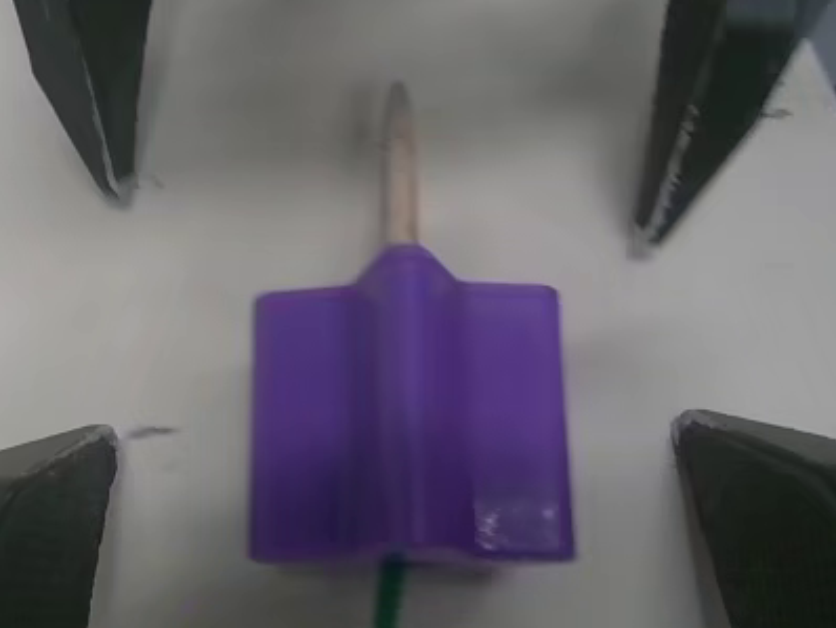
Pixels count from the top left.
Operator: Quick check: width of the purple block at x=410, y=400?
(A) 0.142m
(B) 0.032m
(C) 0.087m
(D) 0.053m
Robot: (B)
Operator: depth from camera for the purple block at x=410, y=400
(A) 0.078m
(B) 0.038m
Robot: (A)
